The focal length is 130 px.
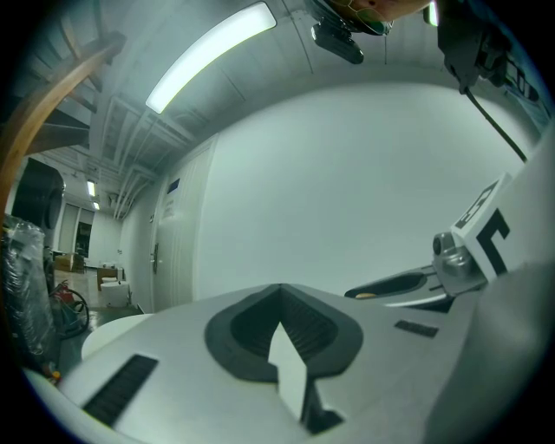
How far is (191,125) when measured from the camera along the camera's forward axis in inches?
40.58

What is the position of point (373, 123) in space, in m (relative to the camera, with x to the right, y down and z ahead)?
(0.396, -0.405, 0.404)

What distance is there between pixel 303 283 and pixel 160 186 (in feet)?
5.84

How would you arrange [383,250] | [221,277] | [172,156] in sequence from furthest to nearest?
[172,156]
[221,277]
[383,250]

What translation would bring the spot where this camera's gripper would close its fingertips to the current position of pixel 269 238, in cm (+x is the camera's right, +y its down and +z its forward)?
(-4.5, 2.0, 39.1)

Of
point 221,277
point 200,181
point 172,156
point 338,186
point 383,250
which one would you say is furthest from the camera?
point 172,156

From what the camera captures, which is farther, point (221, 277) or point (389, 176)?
point (221, 277)

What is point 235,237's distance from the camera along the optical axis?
57.2 cm

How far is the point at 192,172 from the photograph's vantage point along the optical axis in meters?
0.89

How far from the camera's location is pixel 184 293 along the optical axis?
673 mm

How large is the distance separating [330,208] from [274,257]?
10.51 inches

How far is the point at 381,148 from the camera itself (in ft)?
1.24

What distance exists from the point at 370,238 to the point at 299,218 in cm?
24.6

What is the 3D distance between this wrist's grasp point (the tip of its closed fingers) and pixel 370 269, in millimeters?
370

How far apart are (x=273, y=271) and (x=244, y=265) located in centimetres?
13.4

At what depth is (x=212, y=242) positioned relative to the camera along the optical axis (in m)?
0.63

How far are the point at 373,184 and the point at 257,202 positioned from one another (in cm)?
44.8

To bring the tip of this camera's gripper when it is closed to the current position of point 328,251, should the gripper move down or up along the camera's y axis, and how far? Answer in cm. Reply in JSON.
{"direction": "down", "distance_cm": 5.1}

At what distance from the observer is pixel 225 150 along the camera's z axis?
75.7 cm

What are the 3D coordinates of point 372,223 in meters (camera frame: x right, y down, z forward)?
(0.295, 0.011, 0.362)

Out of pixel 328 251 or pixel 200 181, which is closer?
pixel 328 251

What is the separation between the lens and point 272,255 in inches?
18.96

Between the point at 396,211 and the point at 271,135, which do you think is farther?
the point at 271,135

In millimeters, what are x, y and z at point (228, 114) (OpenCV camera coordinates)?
(-418, -876, 879)

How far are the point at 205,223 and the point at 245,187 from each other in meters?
0.32

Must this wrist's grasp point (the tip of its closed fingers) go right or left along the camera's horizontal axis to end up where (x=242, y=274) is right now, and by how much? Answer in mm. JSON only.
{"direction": "left", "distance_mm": 162}

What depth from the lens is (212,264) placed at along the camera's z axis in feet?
1.97
